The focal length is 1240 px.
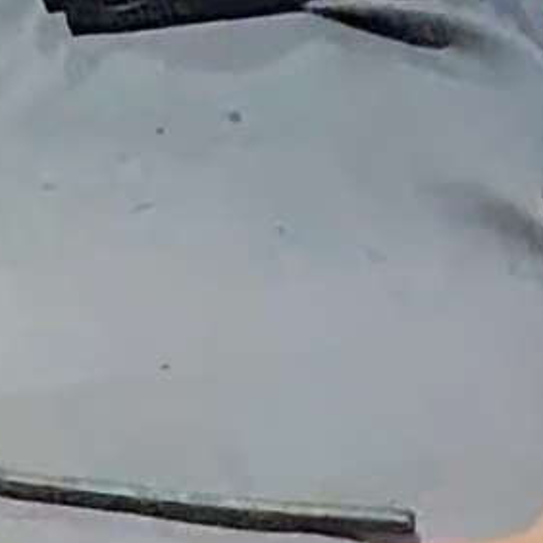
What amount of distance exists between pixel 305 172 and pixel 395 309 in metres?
0.071

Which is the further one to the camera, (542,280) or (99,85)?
(99,85)

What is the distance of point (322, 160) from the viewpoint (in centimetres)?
45.9

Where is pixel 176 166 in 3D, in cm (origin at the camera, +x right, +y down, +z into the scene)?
(-3.6, -3.9, 46.5)

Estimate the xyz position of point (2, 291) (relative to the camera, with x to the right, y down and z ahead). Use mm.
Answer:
(-91, 7, 418)

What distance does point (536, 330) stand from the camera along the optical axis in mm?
398

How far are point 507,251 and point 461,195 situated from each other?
2.9 cm

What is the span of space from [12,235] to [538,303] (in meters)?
0.184

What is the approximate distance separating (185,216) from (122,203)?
26 mm

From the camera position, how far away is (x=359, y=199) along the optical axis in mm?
441

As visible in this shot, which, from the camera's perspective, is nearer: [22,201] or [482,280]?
[482,280]

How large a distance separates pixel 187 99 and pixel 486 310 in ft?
0.525

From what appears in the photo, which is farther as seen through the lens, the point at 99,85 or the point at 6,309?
the point at 99,85

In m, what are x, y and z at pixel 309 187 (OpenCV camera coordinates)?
(0.013, -0.030, 0.448)

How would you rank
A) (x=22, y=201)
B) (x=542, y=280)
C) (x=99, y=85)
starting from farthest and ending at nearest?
1. (x=99, y=85)
2. (x=22, y=201)
3. (x=542, y=280)

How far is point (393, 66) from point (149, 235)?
135mm

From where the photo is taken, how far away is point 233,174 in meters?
0.457

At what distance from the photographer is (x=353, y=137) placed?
1.527 feet

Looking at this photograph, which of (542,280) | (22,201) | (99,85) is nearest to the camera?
(542,280)

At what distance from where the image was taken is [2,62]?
1.746 feet

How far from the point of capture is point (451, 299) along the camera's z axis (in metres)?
0.408

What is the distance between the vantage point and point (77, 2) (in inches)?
21.39

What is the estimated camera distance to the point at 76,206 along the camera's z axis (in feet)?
1.479
